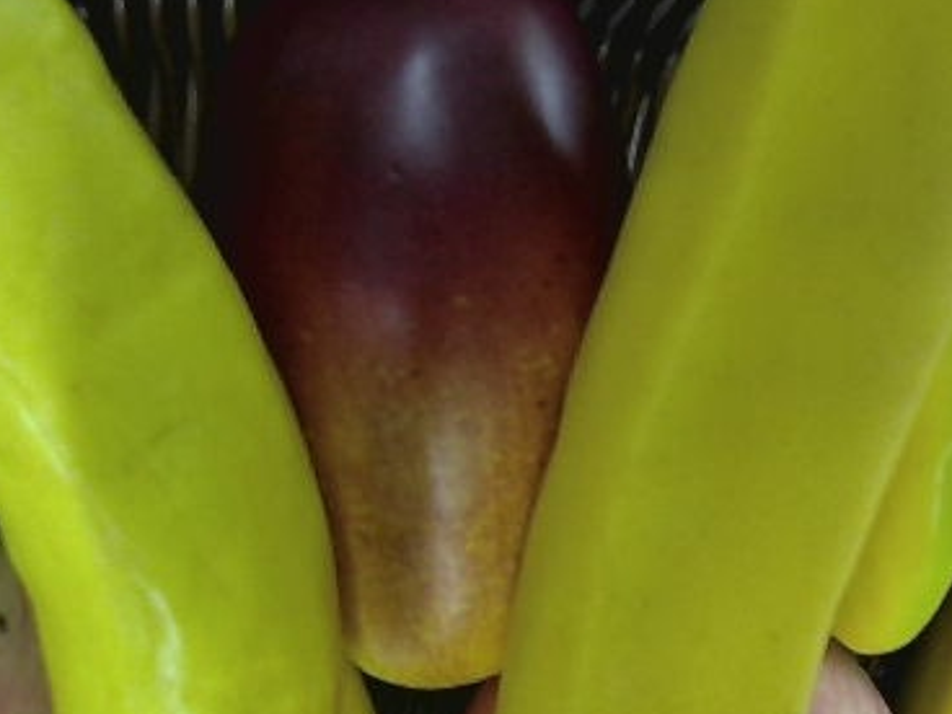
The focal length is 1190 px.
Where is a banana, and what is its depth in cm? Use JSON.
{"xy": [896, 16], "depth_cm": 11.5}
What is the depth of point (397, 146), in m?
0.150
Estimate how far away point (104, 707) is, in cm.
15.5
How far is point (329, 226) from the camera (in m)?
0.152
